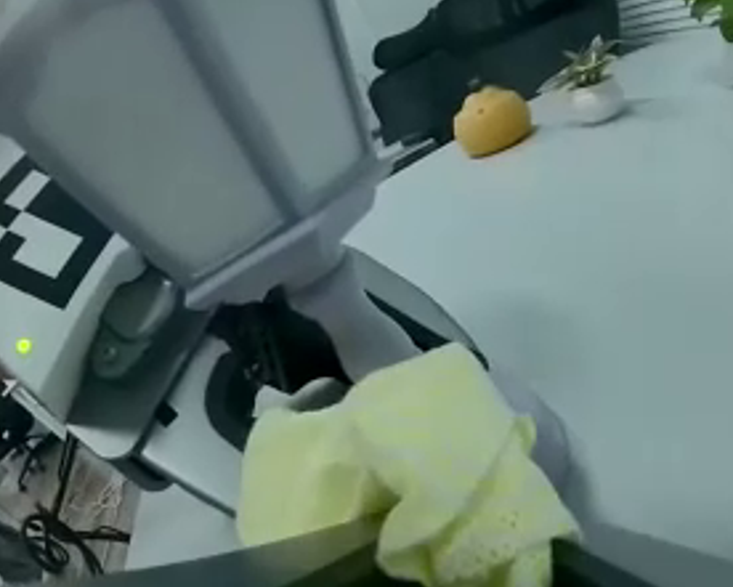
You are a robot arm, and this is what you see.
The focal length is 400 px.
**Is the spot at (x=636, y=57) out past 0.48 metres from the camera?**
Yes

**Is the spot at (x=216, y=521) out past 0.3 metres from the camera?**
No

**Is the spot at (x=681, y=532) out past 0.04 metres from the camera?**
Yes

